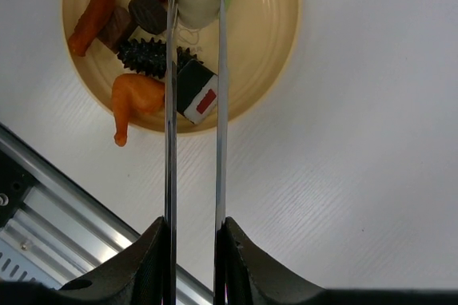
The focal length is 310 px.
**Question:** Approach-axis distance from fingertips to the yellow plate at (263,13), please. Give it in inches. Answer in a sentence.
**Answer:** Along the gripper's pointing direction, the yellow plate lies ahead of the fingertips by 7.8 in.

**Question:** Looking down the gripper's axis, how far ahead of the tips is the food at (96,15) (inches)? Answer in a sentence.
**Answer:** Looking down the gripper's axis, the fingertips are behind the food at (96,15) by 7.3 in.

